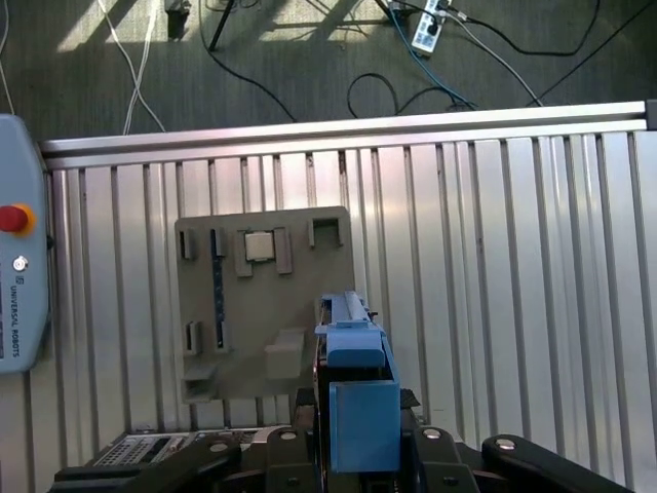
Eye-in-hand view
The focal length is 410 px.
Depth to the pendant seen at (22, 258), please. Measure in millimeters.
Maybe 455mm.

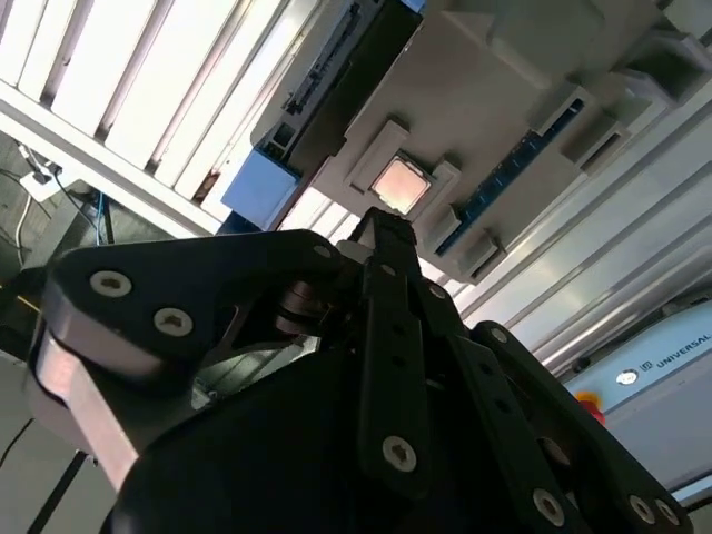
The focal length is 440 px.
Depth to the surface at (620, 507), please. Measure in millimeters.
Maybe 79mm.

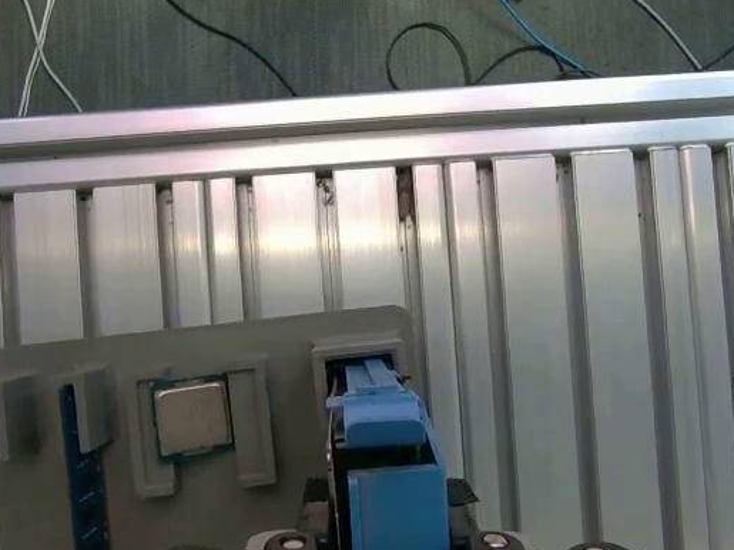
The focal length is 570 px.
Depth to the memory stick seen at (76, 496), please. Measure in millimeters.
Maybe 239mm.

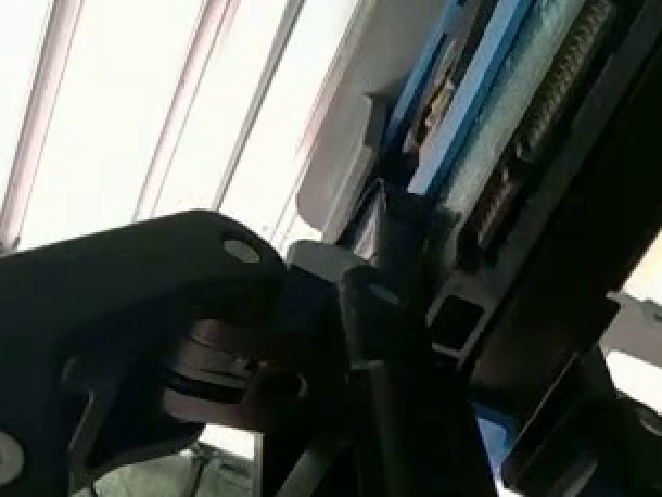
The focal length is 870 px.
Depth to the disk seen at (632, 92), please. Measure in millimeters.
Maybe 93mm.

